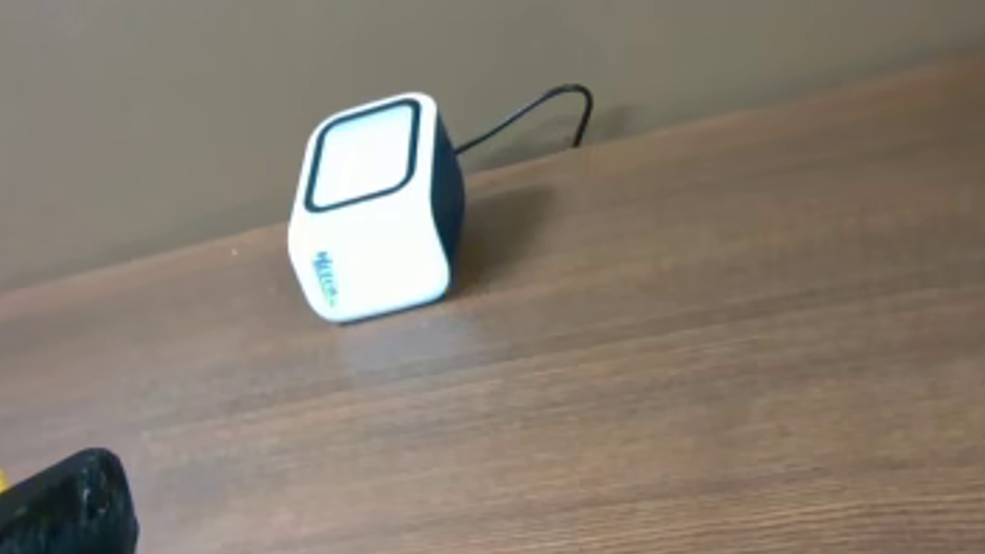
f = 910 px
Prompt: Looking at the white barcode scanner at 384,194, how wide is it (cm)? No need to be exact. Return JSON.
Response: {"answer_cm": 10}

